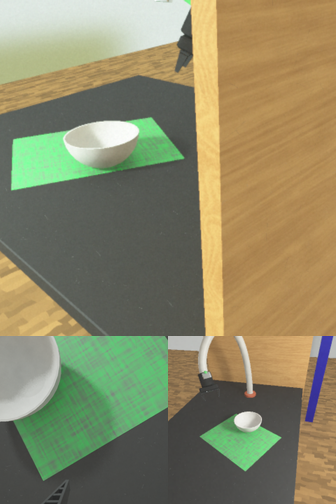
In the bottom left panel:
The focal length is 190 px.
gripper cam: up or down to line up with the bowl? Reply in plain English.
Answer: Per the wrist feed, pointing the jaws at the bowl needs a move up.
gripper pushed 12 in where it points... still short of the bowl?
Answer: no
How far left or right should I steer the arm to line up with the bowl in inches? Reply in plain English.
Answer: The horizontal offset in the image from the tool tip to the bowl is 7.5 in left.
